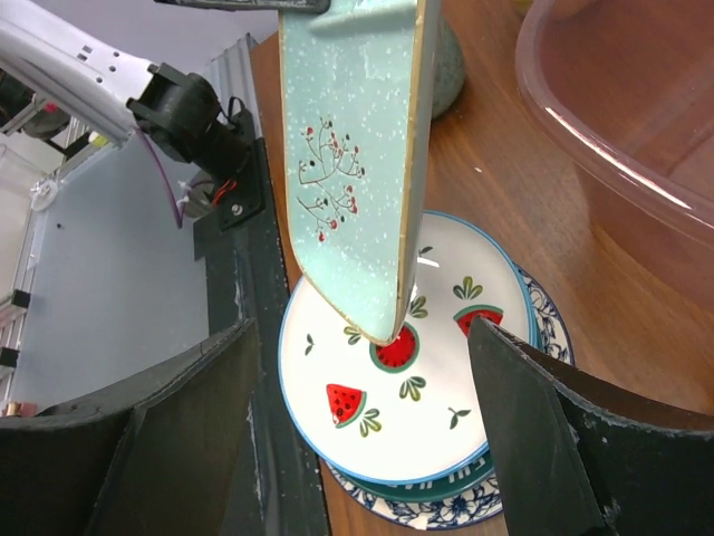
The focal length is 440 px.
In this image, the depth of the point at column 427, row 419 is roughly 31 cm.
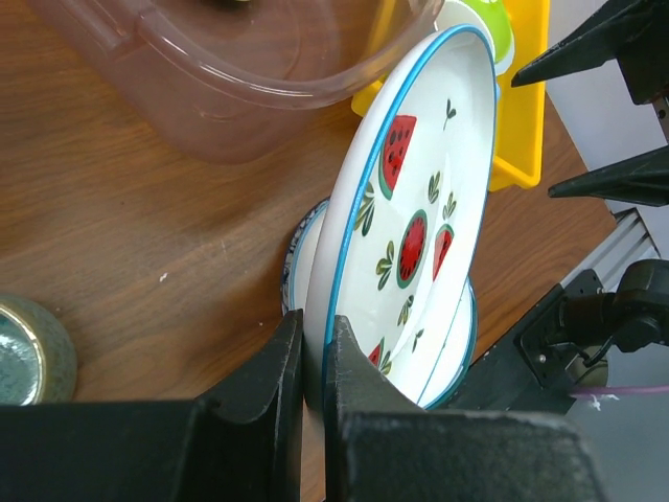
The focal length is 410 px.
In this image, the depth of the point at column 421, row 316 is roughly 27 cm.
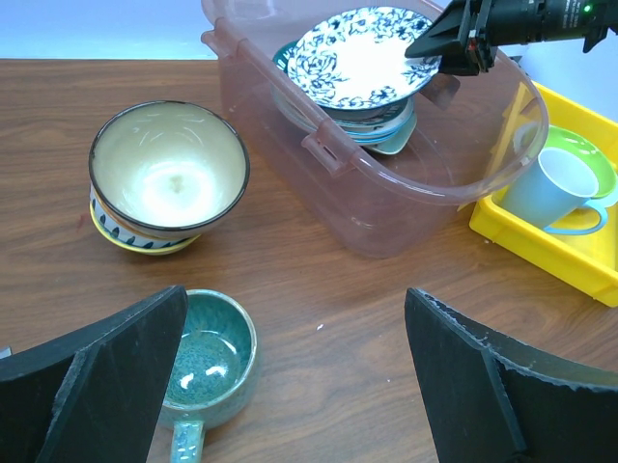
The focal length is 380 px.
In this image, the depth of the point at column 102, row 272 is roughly 38 cm.
